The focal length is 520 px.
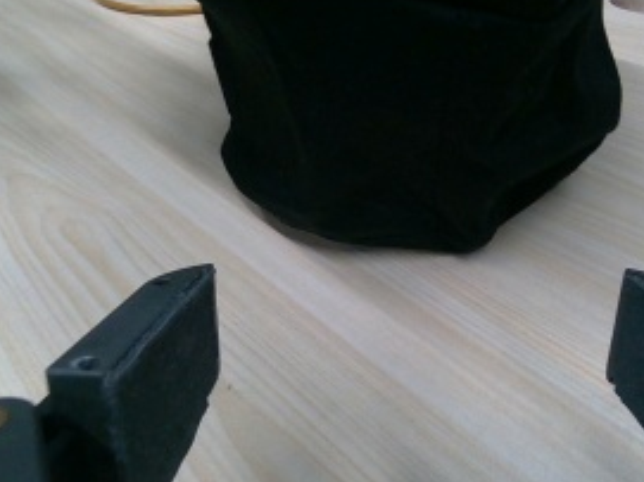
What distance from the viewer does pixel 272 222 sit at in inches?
8.35

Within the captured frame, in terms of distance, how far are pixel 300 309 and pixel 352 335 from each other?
0.84 inches

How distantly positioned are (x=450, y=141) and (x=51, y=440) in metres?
0.13

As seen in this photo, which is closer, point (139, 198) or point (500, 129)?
point (500, 129)

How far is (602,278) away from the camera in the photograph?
177mm

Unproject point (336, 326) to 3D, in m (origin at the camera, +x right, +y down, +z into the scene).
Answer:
(0.005, 0.028, 0.170)

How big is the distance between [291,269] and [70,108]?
0.599 feet

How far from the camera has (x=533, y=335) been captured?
161 millimetres

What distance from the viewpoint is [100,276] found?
19.5 centimetres

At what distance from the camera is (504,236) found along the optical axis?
0.20 metres

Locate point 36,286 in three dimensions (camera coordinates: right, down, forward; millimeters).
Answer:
(-102, 16, 192)

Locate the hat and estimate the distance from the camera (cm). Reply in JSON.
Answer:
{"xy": [407, 100], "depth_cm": 15.2}

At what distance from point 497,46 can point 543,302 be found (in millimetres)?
86

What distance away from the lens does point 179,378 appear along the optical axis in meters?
0.08

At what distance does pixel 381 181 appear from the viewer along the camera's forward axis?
17.5cm

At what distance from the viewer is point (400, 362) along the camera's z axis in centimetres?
15.8

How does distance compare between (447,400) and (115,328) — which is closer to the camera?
(115,328)

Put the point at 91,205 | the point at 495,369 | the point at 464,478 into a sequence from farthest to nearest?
the point at 91,205, the point at 495,369, the point at 464,478
